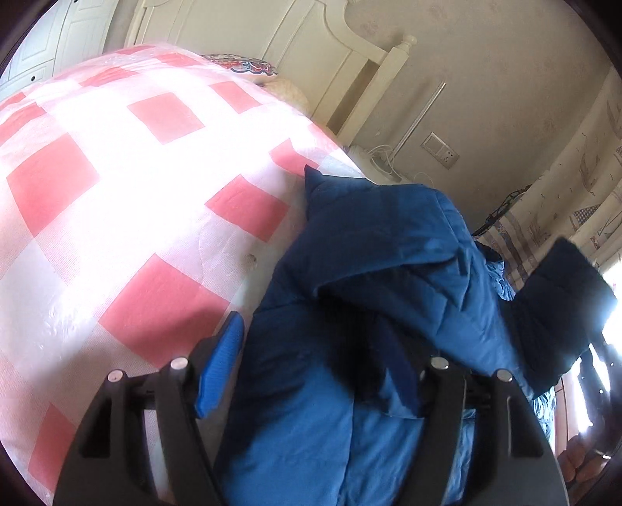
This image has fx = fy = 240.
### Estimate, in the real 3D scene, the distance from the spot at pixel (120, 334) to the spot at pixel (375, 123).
The Euclidean distance from the spot at pixel (120, 334) to the spot at pixel (375, 123) measures 106.3 cm.

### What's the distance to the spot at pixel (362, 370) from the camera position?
The distance between the lens and the spot at pixel (362, 370) is 10.9 cm.

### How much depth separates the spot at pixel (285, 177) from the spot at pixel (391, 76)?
The depth offset of the spot at pixel (391, 76) relative to the spot at pixel (285, 177) is 44.9 cm.

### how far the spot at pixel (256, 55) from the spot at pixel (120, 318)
Going straight from the spot at pixel (256, 55) to the spot at pixel (120, 318) covers 111.3 cm.

